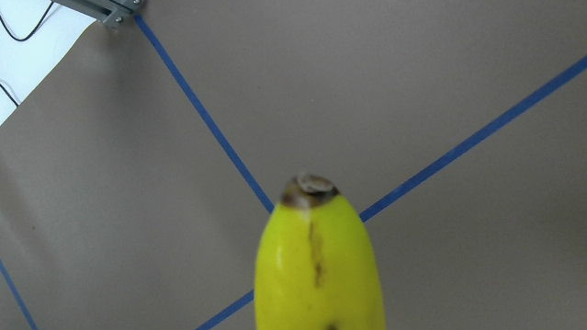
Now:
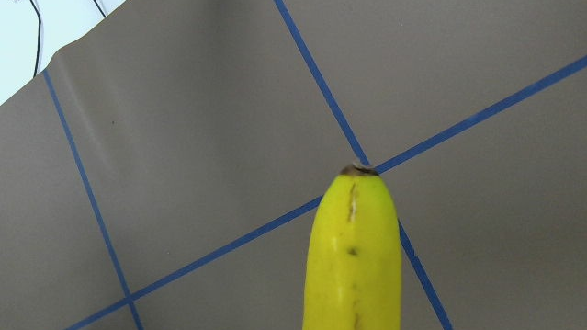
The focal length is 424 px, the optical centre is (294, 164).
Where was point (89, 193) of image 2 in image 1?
[20, 306]
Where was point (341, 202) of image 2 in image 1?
moved
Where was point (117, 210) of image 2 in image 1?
[51, 321]
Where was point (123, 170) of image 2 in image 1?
[51, 278]
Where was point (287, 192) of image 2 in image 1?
[224, 285]
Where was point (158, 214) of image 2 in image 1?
[94, 322]
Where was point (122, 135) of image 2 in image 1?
[45, 240]
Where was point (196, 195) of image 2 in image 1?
[130, 297]
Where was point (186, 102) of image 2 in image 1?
[105, 198]
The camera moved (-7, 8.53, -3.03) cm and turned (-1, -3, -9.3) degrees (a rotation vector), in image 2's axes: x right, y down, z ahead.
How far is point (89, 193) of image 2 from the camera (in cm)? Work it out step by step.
Match in image 1: (20, 306)
Lens distortion: small
With the camera's turn undone = (20, 306) rotated by (1, 3, 9.3) degrees = (34, 251)
Disparity in y = 251 - 193 = 58 px
Pixels from centre = 251 - 164 = 87 px
Depth = (focal length * move down - pixels from centre * move ahead) / disparity = (424 * 8.53 - 87 * (-3.03)) / 58 = (3616.72 - (-263.61)) / 58 = 3880.33 / 58 = 66.9 cm
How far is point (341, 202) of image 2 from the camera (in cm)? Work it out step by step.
Match in image 1: it moved, so can't triangulate
Depth: about 18.8 cm
